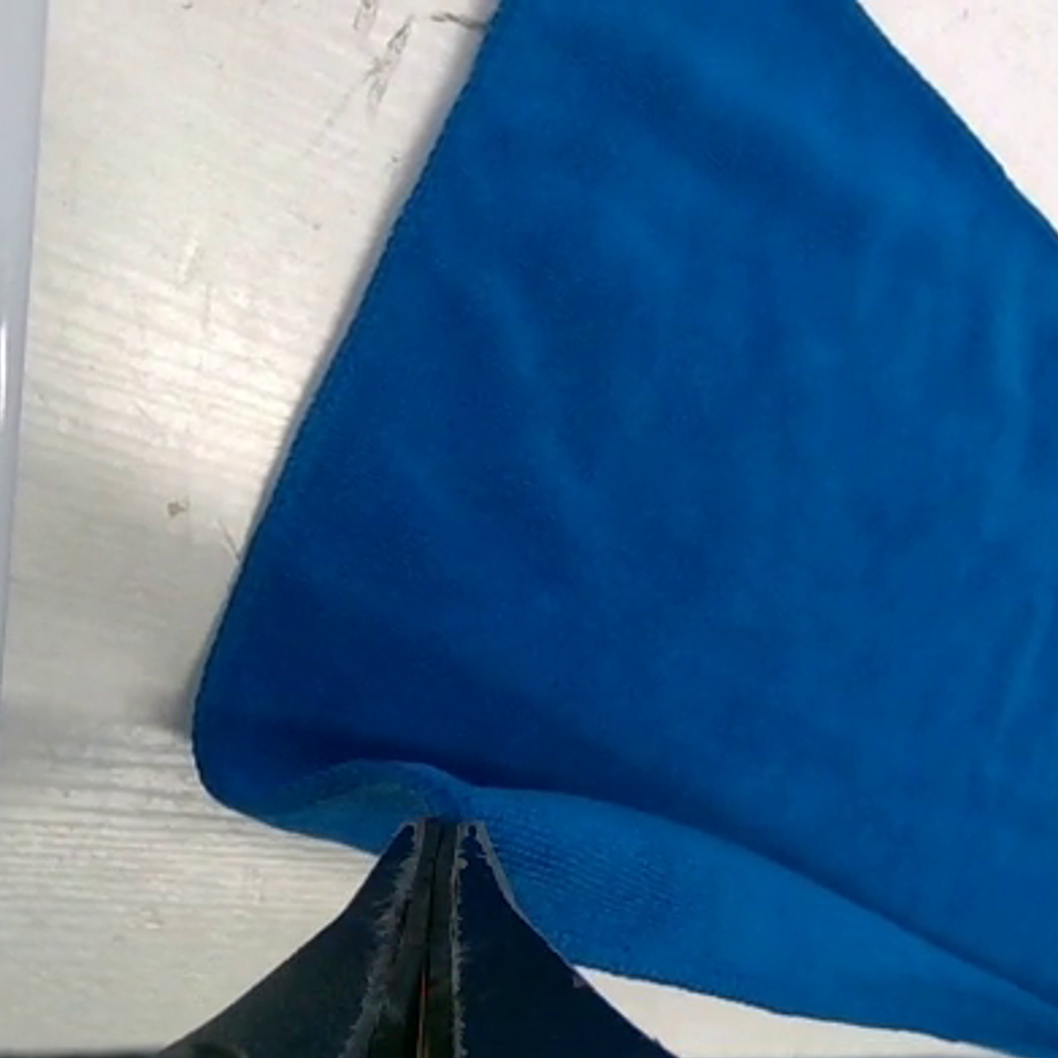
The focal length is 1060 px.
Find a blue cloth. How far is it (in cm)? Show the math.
Location: (748, 534)
Endpoints: (752, 1002), (981, 147)
Span in pixels = √((981 - 752)² + (1002 - 147)²) = 885 px
Real span ≈ 23.7 cm
Distance = focal length × real span / span in pixels = 1060 × 23.7 / 885 = 28.4 cm
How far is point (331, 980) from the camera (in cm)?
8.8
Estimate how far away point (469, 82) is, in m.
0.201
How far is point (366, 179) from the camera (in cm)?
19.6
